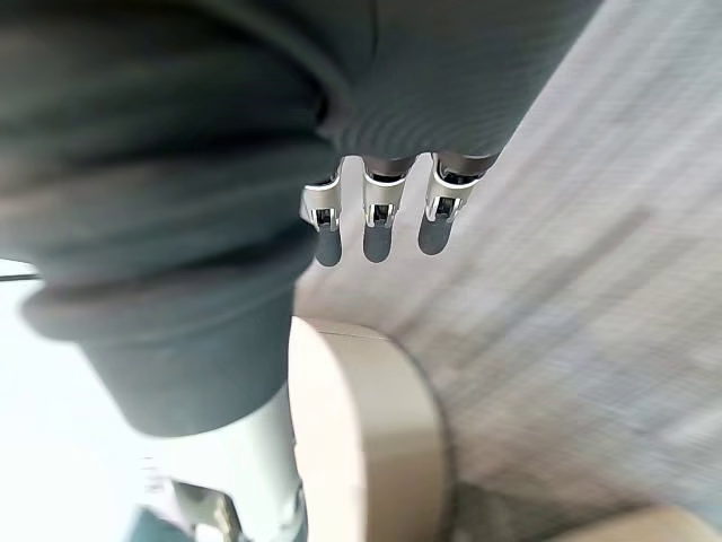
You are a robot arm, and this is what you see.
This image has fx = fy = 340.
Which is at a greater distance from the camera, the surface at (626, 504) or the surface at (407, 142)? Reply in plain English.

Of the two, the surface at (626, 504) and the surface at (407, 142), the farther is the surface at (626, 504).

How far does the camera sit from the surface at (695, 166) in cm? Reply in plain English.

Seen from the camera, the surface at (695, 166) lies at a depth of 46.3 cm.

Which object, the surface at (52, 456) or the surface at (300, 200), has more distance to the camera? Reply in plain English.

Of the surface at (52, 456) and the surface at (300, 200), the one farther from the camera is the surface at (52, 456).

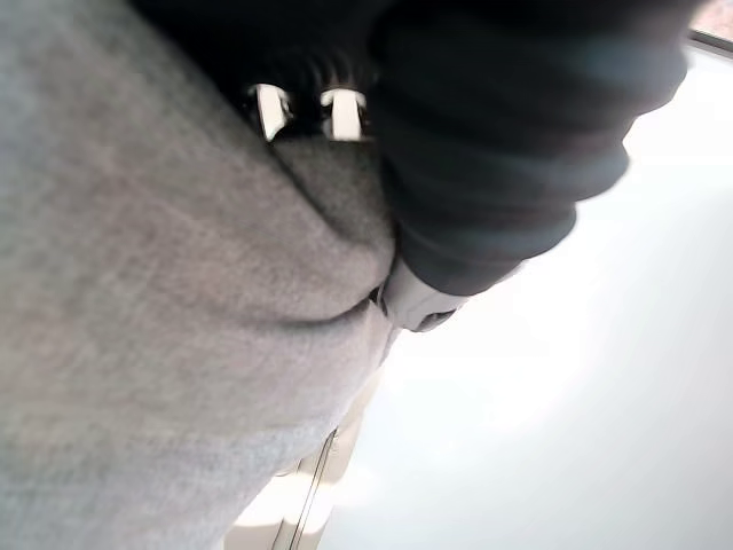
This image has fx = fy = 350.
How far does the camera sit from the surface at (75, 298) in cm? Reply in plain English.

Seen from the camera, the surface at (75, 298) lies at a depth of 5.2 cm.

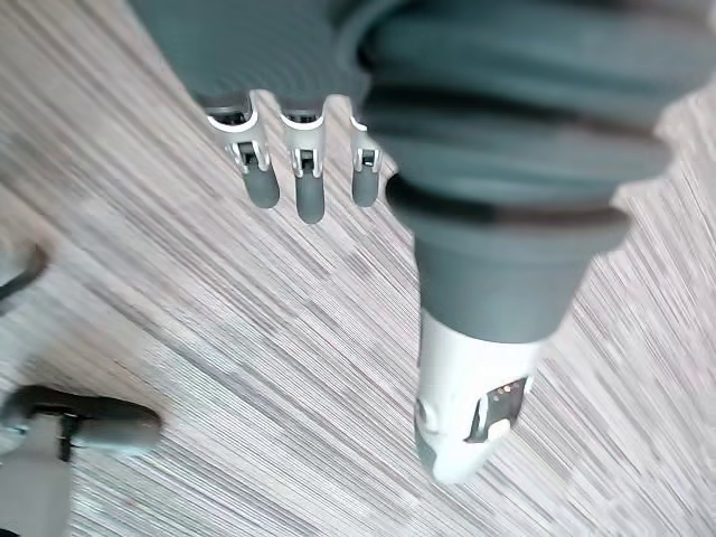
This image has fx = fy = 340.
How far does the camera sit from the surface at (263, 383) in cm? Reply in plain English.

Seen from the camera, the surface at (263, 383) lies at a depth of 56.2 cm.

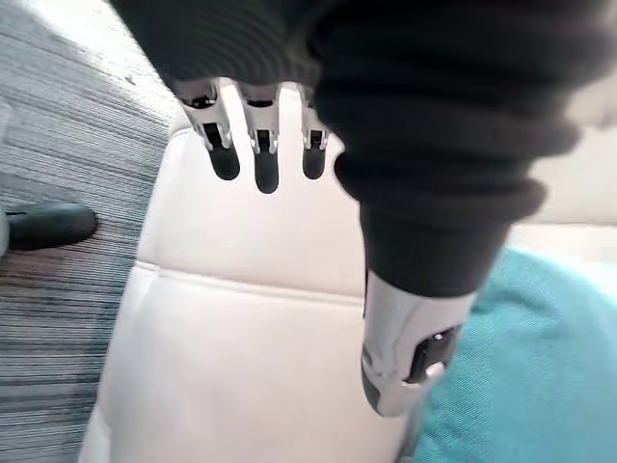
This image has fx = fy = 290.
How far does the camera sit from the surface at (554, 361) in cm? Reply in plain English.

Seen from the camera, the surface at (554, 361) lies at a depth of 28.9 cm.

